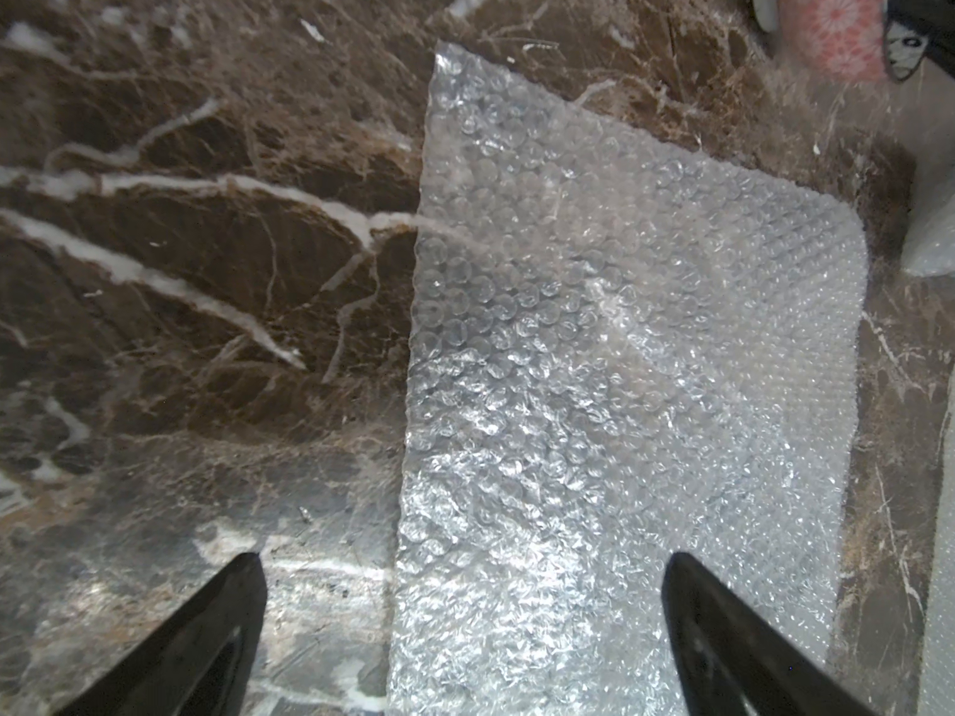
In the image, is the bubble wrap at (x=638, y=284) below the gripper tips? No.
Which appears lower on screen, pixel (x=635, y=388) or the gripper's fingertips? The gripper's fingertips.
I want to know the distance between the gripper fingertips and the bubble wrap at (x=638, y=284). 15.0 centimetres.
